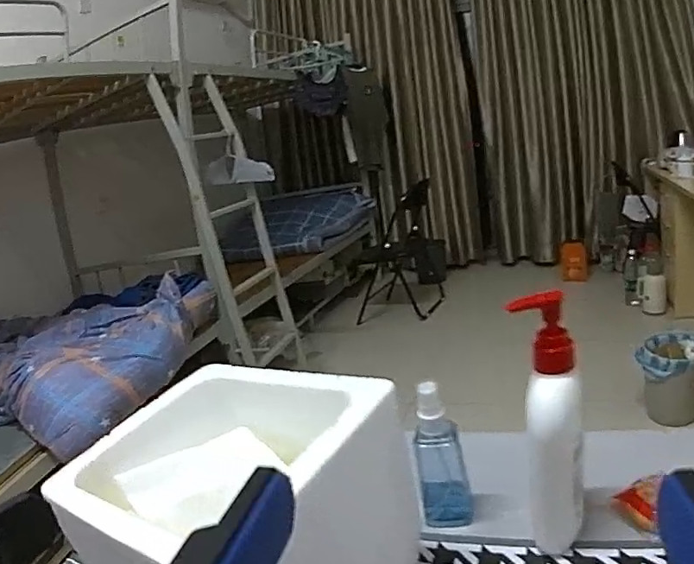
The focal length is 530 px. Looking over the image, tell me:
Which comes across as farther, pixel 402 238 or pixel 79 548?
pixel 402 238

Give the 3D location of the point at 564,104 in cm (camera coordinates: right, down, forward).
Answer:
(145.6, -127.9, 335.1)

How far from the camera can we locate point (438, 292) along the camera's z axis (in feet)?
11.379

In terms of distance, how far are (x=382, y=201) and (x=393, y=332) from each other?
1424mm

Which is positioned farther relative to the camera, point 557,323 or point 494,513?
point 494,513

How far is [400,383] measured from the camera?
2322 millimetres

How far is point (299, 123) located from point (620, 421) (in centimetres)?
330.7

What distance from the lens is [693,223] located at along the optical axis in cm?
211.3

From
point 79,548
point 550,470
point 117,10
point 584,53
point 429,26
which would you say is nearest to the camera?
point 79,548

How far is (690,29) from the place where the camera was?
110.34 inches

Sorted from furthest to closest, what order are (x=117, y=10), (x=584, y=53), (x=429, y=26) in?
(x=429, y=26) → (x=584, y=53) → (x=117, y=10)

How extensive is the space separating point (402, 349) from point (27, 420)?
6.050ft

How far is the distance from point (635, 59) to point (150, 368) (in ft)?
11.356

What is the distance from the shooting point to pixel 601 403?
5.911 ft

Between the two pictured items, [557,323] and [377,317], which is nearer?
[557,323]

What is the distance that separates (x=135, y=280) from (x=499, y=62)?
274.6 centimetres

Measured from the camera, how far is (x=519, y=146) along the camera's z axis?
353.4 cm

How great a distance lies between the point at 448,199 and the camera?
383.8 cm

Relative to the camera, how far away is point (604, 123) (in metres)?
3.268

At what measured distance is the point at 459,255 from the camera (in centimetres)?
392.6

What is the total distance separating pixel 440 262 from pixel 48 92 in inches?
102.52

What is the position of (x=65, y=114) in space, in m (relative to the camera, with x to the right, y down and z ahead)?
(-1.325, -0.766, 2.093)

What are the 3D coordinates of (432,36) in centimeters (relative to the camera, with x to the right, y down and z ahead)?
(53.8, -179.8, 355.0)
